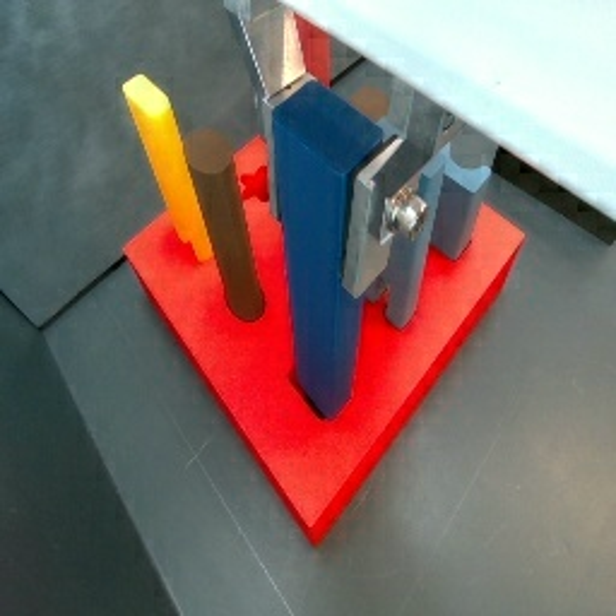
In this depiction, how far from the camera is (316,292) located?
0.17 m

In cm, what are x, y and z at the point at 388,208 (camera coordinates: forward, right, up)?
(12.2, 2.8, 2.5)

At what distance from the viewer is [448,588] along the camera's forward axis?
0.23 meters

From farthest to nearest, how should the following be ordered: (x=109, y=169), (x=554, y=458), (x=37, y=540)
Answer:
(x=109, y=169) → (x=554, y=458) → (x=37, y=540)

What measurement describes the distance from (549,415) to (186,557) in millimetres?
271

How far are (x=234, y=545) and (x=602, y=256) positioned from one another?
0.36m

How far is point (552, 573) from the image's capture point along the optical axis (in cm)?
23.3

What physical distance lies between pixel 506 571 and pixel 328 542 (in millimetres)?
113

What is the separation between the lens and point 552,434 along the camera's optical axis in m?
0.27

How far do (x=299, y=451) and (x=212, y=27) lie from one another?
0.35 metres

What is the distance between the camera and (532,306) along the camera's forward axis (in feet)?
1.04

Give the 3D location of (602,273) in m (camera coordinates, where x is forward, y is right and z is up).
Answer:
(0.326, 0.264, 0.025)

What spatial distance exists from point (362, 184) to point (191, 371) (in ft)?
0.78

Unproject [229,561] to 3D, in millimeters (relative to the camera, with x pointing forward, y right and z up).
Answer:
(250, -47, -126)

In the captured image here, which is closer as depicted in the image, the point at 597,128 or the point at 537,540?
the point at 597,128

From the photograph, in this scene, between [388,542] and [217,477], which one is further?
[217,477]

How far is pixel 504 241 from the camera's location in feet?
0.94

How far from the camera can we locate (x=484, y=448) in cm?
26.9

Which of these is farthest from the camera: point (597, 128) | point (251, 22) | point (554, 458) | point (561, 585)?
point (554, 458)

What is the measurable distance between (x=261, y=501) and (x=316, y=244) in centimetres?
17.1

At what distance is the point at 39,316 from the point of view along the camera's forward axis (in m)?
0.34

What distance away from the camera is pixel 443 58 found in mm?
67
